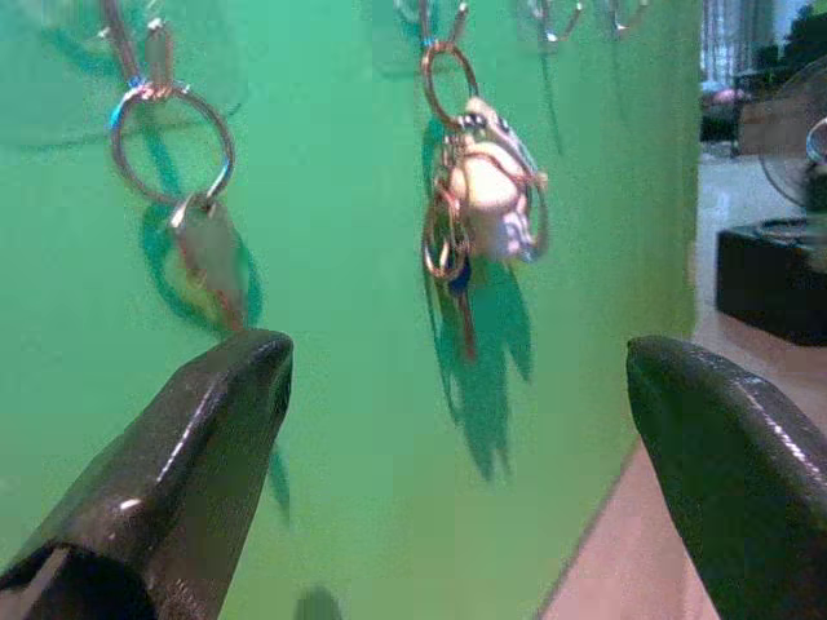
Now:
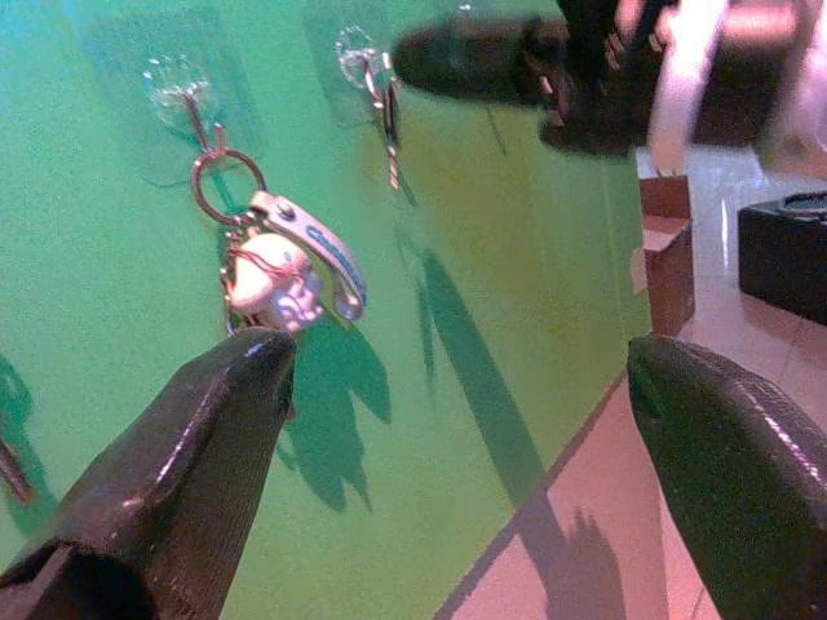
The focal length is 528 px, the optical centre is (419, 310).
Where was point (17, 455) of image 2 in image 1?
hidden
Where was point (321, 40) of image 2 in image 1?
out of view
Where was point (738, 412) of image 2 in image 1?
on the gripper
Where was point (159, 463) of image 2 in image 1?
on the gripper
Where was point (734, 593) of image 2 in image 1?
on the gripper
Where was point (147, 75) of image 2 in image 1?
out of view
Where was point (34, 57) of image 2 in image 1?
out of view
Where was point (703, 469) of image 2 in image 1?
on the gripper
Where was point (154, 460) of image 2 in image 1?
on the gripper
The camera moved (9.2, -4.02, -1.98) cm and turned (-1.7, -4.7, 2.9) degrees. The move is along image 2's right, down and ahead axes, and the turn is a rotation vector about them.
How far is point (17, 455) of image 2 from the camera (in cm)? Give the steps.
Match in image 1: hidden, so can't triangulate
Depth: about 15.4 cm
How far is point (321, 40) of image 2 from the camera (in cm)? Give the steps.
Match in image 1: out of view, so can't triangulate
Depth: about 22.2 cm
